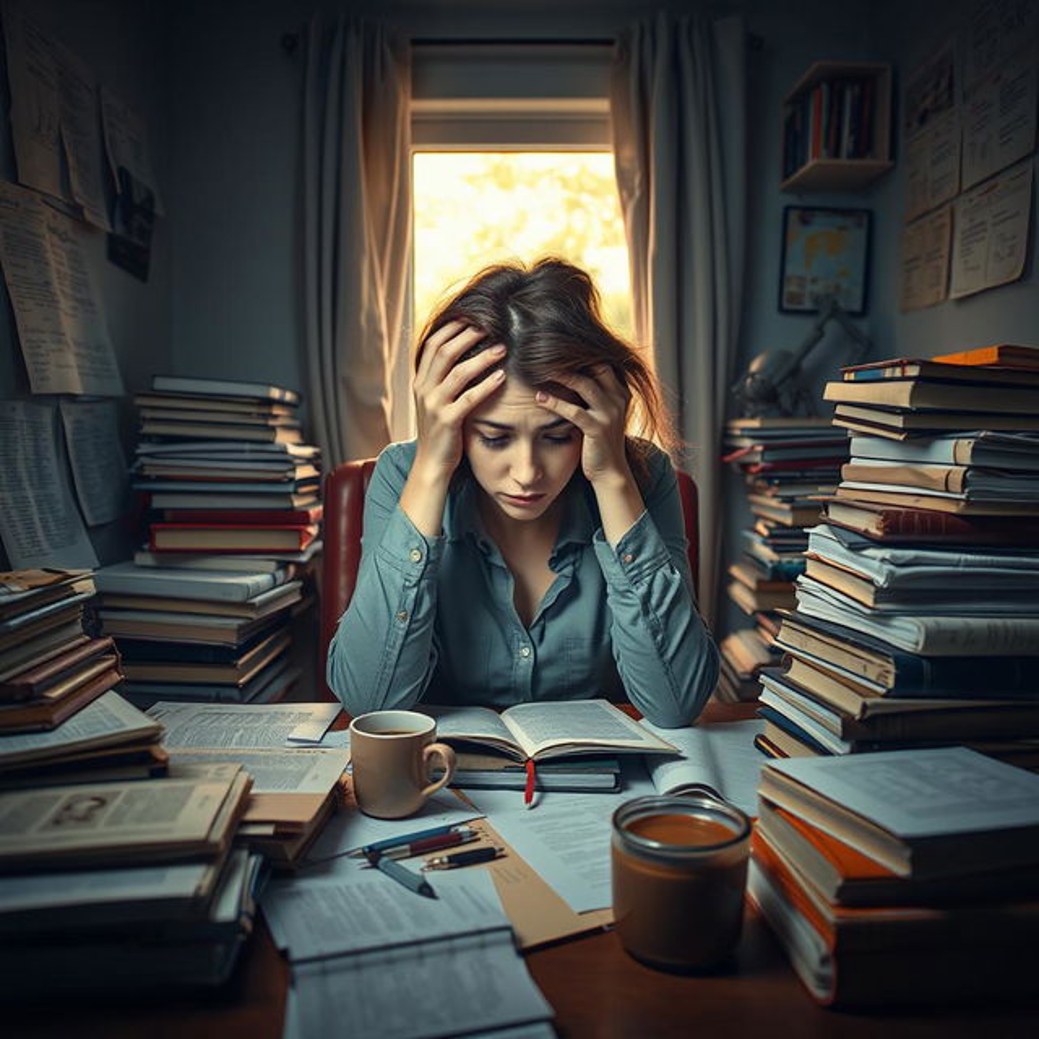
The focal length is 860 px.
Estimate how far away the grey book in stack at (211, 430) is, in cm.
176.5
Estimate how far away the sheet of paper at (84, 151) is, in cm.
172.9
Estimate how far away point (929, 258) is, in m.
2.057
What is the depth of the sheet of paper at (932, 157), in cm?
201.0
